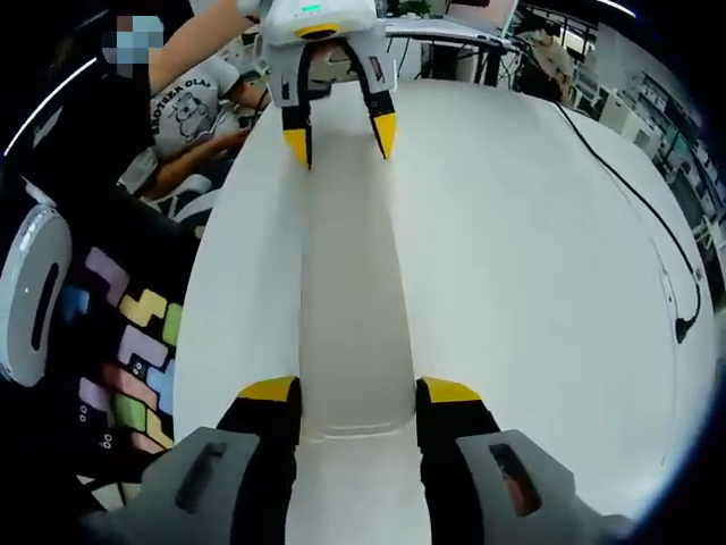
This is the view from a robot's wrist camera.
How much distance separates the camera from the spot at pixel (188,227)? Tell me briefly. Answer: The distance between the lens and the spot at pixel (188,227) is 36.7 centimeters.
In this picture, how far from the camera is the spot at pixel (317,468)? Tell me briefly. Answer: The range from the camera to the spot at pixel (317,468) is 10.8 centimeters.
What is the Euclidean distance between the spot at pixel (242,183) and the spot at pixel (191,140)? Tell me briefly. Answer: Straight-line distance, the spot at pixel (242,183) to the spot at pixel (191,140): 50.9 centimeters.
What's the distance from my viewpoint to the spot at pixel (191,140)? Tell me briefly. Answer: The depth of the spot at pixel (191,140) is 47.4 centimeters.
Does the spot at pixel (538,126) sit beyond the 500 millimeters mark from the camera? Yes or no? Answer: no
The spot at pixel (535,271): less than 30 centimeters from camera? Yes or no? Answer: yes
